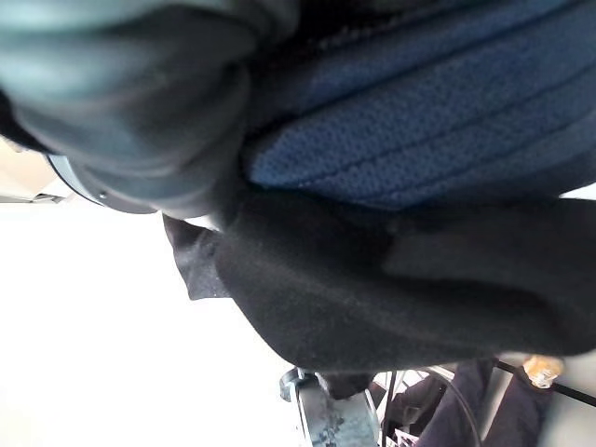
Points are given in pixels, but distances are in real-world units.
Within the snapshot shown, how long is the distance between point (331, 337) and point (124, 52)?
7.7 cm

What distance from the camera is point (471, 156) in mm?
66

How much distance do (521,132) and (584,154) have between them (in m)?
0.018

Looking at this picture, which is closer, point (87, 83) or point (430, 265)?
point (87, 83)

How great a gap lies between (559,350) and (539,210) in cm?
3.2

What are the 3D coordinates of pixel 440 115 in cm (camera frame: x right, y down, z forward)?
(3.5, -2.7, 6.5)

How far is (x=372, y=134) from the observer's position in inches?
2.59

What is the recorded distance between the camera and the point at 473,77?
6.1 cm

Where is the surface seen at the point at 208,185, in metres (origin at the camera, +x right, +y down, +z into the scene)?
(-0.018, -0.013, 0.071)

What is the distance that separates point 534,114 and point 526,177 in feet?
0.045

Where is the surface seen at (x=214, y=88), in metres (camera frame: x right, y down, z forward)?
(-0.013, -0.029, 0.057)

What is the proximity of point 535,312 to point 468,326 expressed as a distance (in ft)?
0.045

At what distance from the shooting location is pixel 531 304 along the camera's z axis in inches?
2.50

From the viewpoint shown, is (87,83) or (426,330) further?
(426,330)

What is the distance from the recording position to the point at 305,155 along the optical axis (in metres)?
0.065

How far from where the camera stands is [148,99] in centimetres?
5.1

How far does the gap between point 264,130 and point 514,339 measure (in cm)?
7.2

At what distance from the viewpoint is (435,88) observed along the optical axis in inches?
2.47

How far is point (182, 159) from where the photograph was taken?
6.4 cm

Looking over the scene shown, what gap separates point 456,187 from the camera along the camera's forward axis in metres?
0.067

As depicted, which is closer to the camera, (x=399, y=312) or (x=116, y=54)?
(x=116, y=54)
